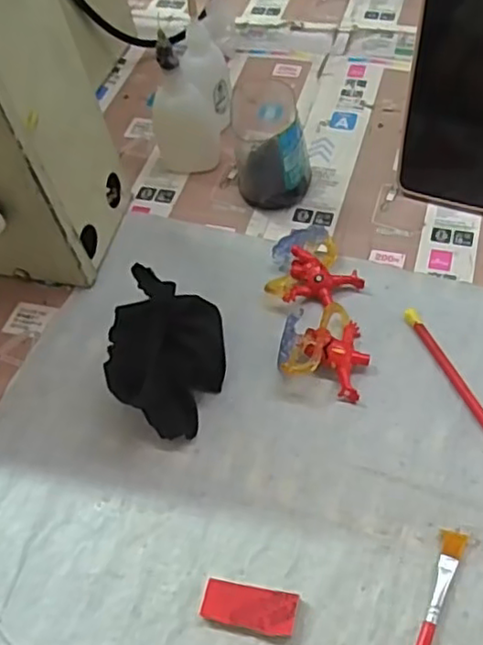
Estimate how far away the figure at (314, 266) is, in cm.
39.7
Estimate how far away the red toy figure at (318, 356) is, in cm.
36.5
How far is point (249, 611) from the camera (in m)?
0.29
